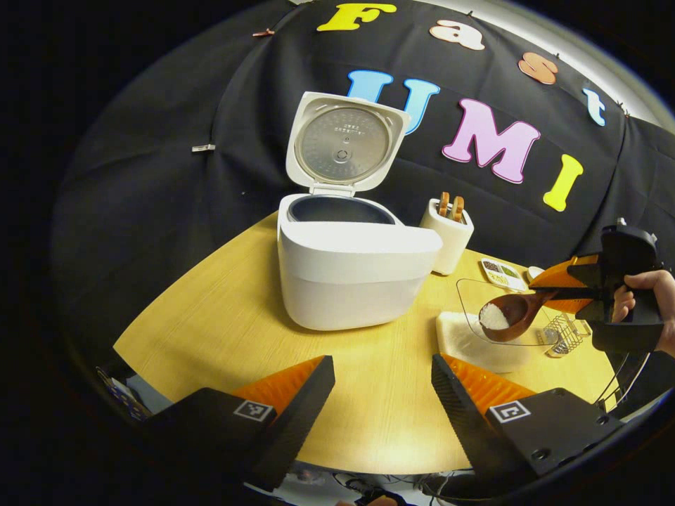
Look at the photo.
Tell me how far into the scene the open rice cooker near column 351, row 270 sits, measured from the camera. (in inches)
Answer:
10 inches
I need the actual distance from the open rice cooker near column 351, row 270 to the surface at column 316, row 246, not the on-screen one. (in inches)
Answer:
2 inches
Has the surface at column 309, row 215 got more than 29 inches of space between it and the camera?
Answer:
no
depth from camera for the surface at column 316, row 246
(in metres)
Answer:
0.24 metres
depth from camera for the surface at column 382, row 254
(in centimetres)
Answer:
25 centimetres
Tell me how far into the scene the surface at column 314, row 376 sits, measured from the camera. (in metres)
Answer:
0.12 metres
